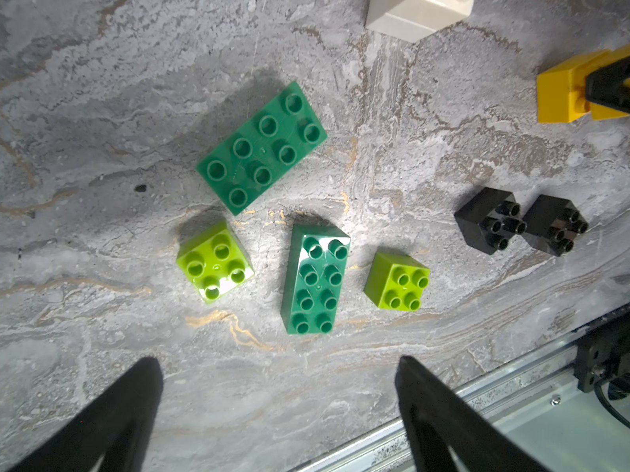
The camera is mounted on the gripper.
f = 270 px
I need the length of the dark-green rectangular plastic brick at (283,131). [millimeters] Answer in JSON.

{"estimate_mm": 60}

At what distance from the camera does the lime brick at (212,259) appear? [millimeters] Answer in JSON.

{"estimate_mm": 139}

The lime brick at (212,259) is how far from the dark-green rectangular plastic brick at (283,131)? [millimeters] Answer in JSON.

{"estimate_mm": 70}

